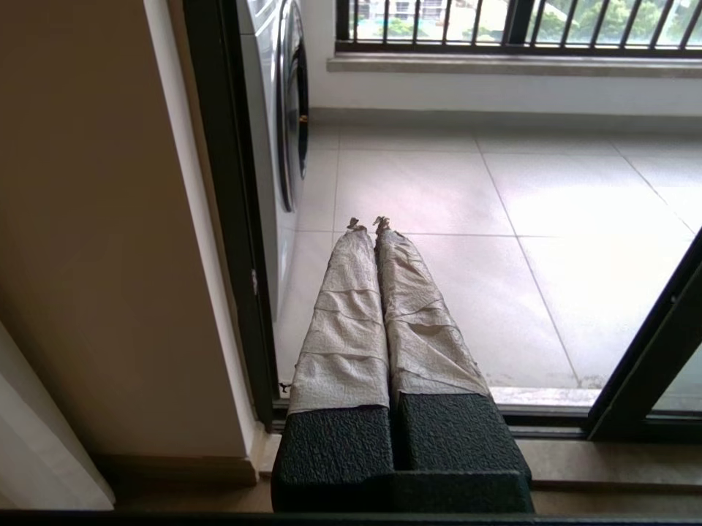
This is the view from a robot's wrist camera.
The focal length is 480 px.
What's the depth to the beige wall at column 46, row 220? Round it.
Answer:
0.7 m
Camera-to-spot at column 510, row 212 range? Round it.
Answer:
2.1 m
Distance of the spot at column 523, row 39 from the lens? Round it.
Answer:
2.8 m
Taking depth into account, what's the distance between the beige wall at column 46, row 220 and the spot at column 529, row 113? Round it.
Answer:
2.7 m
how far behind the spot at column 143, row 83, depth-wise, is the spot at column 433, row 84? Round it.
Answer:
2.2 m
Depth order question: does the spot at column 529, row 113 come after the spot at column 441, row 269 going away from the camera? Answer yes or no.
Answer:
yes
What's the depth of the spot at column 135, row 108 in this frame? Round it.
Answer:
0.5 m
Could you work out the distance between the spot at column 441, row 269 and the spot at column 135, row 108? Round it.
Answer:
1.4 m
